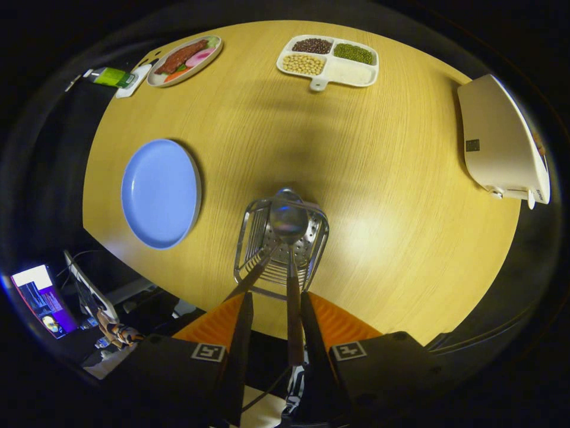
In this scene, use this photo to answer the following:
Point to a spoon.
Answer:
[290, 220]

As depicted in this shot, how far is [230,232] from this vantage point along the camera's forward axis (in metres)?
0.287

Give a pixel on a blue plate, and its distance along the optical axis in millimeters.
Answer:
[161,193], 299 millimeters

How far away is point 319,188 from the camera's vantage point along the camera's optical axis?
0.255 metres

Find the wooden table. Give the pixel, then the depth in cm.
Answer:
[398,178], 23.2 cm

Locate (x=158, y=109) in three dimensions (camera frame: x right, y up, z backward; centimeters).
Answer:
(-26.4, 25.9, -28.9)

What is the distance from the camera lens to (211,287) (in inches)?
12.23

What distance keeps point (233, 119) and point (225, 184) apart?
0.394 feet

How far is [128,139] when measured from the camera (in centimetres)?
31.1

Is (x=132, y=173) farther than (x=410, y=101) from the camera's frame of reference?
Yes

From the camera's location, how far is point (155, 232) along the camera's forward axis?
31.1 cm

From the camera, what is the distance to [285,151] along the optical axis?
0.843ft

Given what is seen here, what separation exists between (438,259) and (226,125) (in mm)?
415

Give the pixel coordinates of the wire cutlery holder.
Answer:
(280, 246)

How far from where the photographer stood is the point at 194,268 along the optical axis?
0.312 metres

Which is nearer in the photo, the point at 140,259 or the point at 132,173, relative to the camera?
the point at 132,173

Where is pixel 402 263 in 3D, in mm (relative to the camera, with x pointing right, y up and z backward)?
(176, -82, -245)

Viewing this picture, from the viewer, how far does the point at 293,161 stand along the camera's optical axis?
25.7 centimetres

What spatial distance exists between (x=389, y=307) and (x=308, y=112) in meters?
0.372

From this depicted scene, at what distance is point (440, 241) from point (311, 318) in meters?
0.262

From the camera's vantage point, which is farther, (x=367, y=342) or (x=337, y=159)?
(x=337, y=159)
